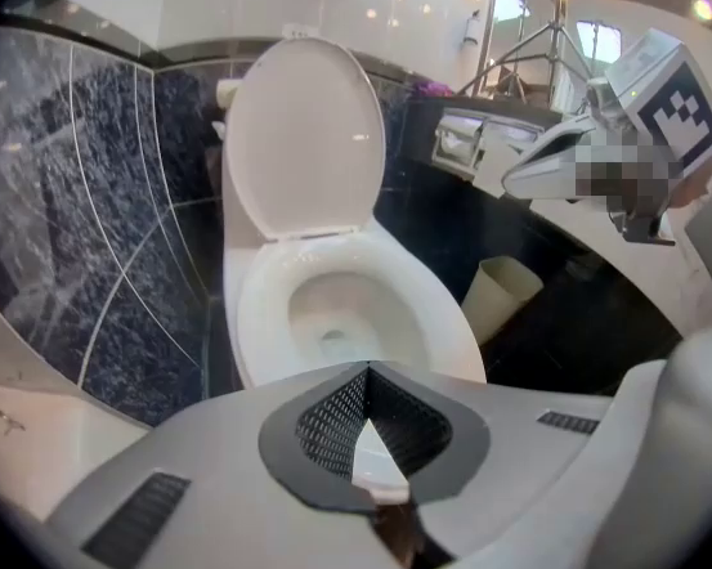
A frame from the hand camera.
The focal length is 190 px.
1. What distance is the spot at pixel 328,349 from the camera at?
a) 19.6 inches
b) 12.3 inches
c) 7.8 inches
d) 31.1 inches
a
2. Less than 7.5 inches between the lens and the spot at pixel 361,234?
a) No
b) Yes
a
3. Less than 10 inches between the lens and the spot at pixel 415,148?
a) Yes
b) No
b
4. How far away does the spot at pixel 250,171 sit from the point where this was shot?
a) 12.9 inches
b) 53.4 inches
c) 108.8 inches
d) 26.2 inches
a
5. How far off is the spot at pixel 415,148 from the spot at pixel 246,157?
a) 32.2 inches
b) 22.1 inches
b
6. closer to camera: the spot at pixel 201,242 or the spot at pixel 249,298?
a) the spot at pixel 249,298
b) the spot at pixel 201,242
a
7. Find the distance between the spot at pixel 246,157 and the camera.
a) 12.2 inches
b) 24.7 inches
a
